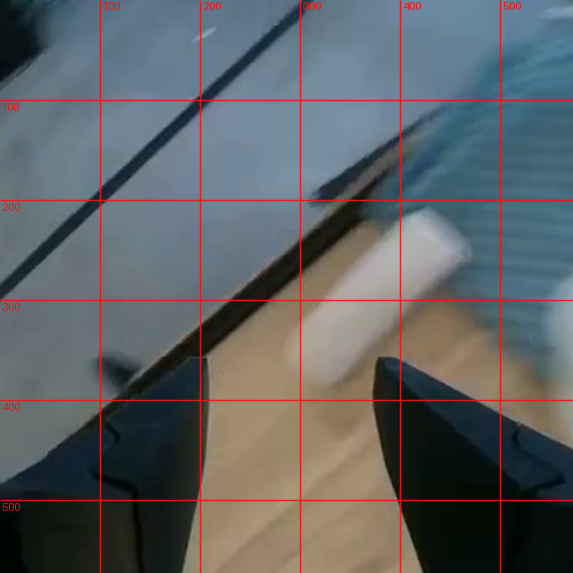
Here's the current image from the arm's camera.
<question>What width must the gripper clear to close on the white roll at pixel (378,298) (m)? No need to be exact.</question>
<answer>Around 0.06 meters across.</answer>
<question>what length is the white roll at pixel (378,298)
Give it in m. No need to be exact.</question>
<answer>Somewhere around 0.18 meters.</answer>
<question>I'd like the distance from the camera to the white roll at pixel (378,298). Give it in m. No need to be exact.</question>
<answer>Looks like 0.44 meters.</answer>
